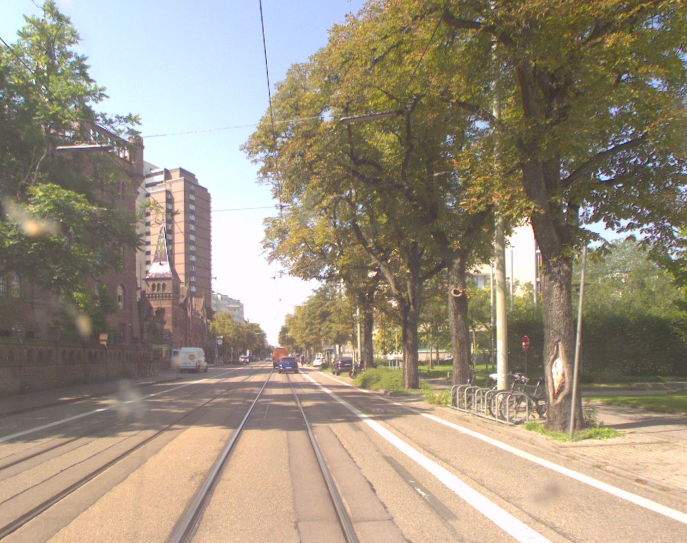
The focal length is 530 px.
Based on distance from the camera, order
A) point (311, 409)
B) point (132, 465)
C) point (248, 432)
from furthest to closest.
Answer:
point (311, 409)
point (248, 432)
point (132, 465)

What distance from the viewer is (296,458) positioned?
7491mm

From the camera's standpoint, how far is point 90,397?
65.4ft

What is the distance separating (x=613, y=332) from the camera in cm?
2622

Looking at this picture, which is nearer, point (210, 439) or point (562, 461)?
point (562, 461)

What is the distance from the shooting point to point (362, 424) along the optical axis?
37.3 ft

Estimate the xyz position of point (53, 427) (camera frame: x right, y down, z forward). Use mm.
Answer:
(-6413, 3341, 10523)

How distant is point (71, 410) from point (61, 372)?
31.7 feet

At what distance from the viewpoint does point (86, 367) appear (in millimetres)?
26086

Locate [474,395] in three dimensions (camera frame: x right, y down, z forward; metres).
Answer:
(3.42, 3.36, 14.68)

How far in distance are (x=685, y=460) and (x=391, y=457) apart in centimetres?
408

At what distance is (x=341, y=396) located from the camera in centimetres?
1974

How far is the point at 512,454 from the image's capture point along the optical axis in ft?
27.1

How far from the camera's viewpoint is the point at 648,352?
2589 centimetres

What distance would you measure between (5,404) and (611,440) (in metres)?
16.7

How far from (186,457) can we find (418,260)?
55.7 feet

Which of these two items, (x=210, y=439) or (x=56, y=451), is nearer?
(x=56, y=451)

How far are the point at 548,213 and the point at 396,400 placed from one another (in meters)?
9.36

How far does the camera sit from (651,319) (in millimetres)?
25979

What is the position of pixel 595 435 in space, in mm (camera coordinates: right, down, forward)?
(4463, 2967, 10035)

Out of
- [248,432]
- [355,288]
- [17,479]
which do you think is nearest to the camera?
[17,479]

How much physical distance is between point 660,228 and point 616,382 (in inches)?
572

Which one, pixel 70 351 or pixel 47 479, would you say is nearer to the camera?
pixel 47 479
